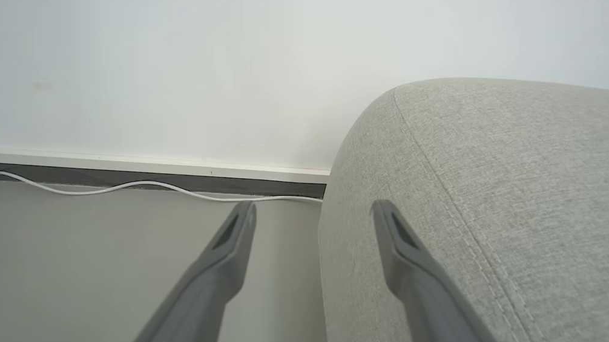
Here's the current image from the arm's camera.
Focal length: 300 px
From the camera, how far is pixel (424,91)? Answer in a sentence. It's 246 millimeters away.
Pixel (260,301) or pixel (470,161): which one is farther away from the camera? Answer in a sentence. Pixel (260,301) is the farther one.
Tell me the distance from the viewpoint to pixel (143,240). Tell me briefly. 446 millimeters from the camera.
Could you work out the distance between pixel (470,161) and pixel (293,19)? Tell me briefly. Roughly 293 millimeters.
